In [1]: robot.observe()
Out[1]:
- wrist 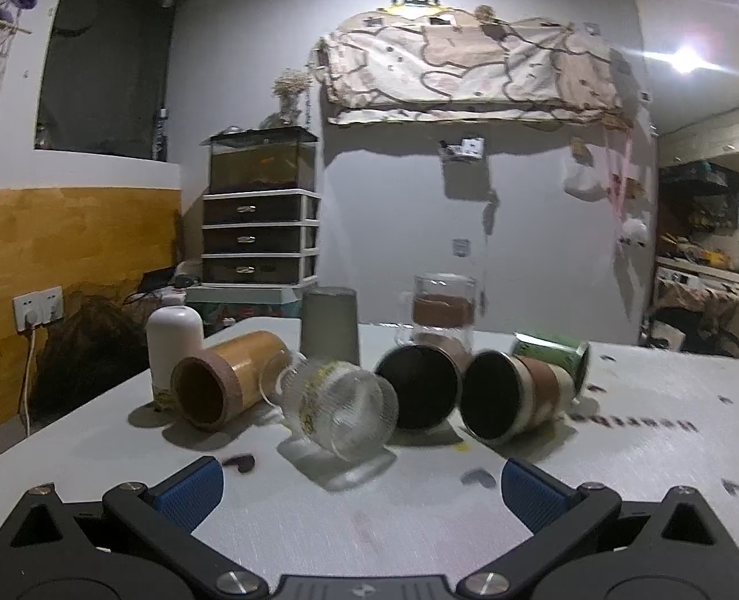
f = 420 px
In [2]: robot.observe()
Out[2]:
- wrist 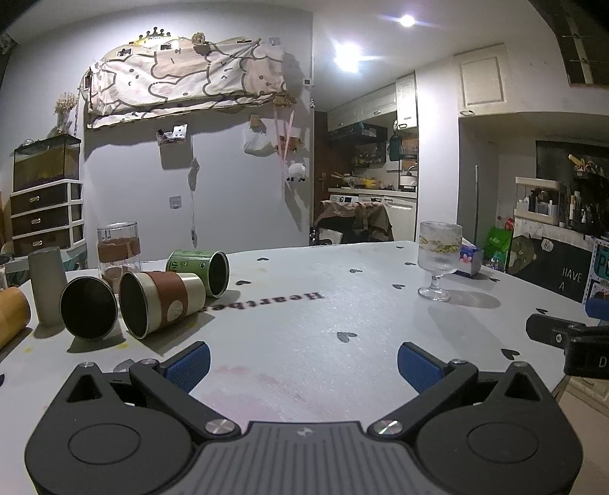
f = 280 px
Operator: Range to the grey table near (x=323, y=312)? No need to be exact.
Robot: 396 millimeters
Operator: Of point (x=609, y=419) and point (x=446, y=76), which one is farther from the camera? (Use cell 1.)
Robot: point (x=446, y=76)
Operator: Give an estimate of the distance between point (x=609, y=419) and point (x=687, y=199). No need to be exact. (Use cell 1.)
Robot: 3668 millimeters
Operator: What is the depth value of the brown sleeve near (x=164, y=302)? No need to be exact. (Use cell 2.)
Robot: 303 millimeters
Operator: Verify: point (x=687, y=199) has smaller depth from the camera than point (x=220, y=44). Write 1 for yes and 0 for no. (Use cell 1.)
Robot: 0
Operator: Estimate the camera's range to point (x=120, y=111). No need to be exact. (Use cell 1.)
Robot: 1178 millimeters
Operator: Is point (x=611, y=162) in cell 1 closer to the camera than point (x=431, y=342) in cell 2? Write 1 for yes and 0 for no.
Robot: 0
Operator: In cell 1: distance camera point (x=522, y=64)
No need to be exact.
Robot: 1149 millimeters
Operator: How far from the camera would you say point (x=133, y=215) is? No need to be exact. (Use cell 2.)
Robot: 1105 millimeters
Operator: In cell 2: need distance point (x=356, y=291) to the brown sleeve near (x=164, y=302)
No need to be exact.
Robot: 305 millimeters
